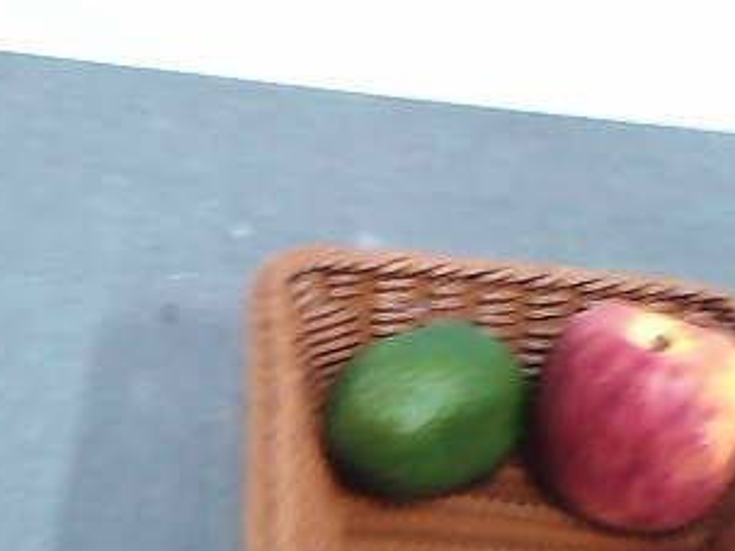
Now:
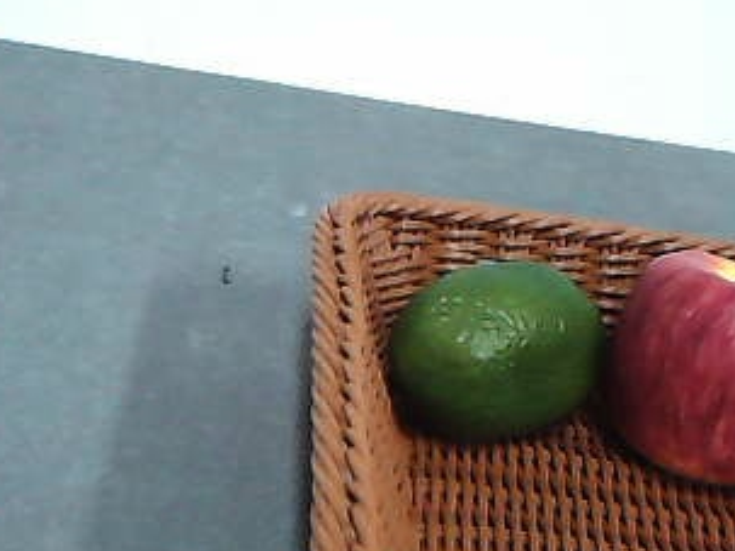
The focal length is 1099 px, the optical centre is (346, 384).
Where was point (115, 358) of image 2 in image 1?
[61, 419]
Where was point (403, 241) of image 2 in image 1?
[337, 295]
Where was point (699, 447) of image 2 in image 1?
[619, 501]
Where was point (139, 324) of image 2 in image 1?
[85, 378]
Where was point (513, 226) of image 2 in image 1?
[443, 275]
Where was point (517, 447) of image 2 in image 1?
[449, 499]
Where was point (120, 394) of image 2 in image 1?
[67, 461]
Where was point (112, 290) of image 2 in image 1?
[58, 340]
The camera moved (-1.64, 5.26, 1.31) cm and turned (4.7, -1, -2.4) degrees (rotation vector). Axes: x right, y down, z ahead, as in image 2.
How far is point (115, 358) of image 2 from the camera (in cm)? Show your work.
Match in image 1: (61, 419)
Lens distortion: small
Without the rotation = (61, 419) rotated by (-4.7, 1, 2.4) degrees = (77, 498)
Disparity in y = 498 - 358 = 140 px
Pixels from centre = 498 - 384 = 114 px
Depth = (focal length * move down - pixels from centre * move ahead) / disparity = (1099 * 5.26 - 114 * 1.31) / 140 = (5780.74 - 149.34) / 140 = 5631.4 / 140 = 40.2 cm
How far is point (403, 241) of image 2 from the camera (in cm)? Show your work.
Match in image 1: (337, 295)
Lens distortion: small
Without the rotation = (337, 295) rotated by (-4.7, 1, 2.4) degrees = (358, 385)
Disparity in y = 385 - 241 = 144 px
Pixels from centre = 385 - 384 = 1 px
Depth = (focal length * move down - pixels from centre * move ahead) / disparity = (1099 * 5.26 - 1 * 1.31) / 144 = (5780.74 - 1.31) / 144 = 5779.43 / 144 = 40.1 cm
